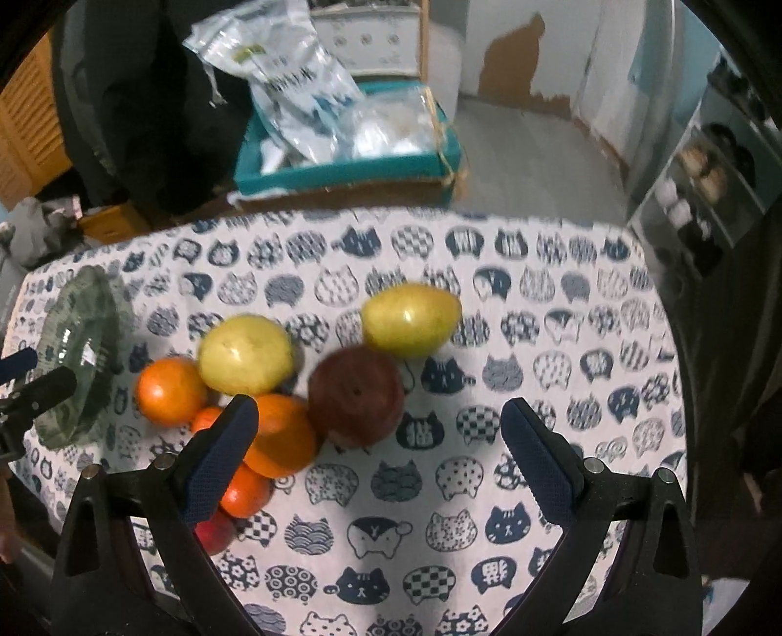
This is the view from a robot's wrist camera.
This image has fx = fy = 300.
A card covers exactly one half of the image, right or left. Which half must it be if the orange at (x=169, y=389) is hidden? left
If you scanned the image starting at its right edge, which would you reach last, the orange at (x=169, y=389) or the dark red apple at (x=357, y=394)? the orange
